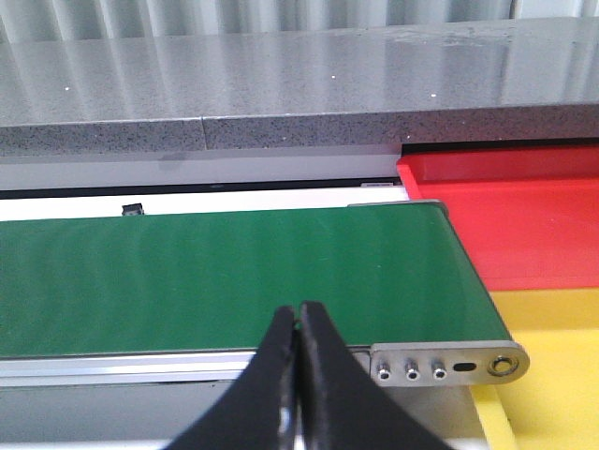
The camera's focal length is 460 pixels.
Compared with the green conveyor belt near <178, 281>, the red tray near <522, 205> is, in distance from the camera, farther.
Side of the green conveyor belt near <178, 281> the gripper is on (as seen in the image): right
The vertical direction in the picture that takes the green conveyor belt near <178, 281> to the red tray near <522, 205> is up.
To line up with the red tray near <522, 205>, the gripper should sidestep right.
